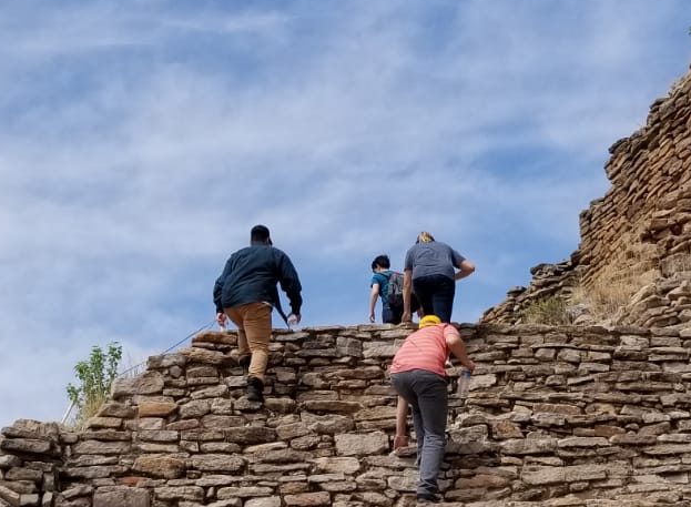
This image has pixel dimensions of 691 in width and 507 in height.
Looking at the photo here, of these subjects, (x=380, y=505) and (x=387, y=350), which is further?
(x=387, y=350)

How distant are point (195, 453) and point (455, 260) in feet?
11.3

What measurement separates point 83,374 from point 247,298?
1700mm

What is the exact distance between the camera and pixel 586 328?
1050 centimetres

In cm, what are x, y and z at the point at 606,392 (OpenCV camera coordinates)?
(197, 105, 983)

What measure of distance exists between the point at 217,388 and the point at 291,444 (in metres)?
0.81

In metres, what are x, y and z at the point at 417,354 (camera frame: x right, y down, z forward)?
(0.50, 0.71, 8.96)

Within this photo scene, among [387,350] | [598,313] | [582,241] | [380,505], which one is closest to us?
[380,505]

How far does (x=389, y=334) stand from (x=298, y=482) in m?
1.96

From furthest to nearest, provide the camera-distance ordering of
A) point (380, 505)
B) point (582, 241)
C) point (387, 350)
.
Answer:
1. point (582, 241)
2. point (387, 350)
3. point (380, 505)

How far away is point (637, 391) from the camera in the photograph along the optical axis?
9903mm

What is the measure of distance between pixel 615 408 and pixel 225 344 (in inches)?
117

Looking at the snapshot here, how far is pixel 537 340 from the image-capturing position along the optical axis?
10302 millimetres

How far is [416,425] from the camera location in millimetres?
9203

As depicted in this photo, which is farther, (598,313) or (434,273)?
(598,313)

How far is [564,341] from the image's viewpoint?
1030 centimetres

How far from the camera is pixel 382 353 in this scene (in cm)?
1005

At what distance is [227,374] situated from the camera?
9660 mm

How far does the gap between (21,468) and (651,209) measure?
1006cm

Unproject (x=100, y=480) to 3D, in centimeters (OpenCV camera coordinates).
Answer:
(-165, 153, 851)

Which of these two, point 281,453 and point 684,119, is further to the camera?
point 684,119

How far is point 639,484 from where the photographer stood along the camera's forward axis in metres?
8.70

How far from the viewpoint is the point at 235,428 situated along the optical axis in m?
9.08
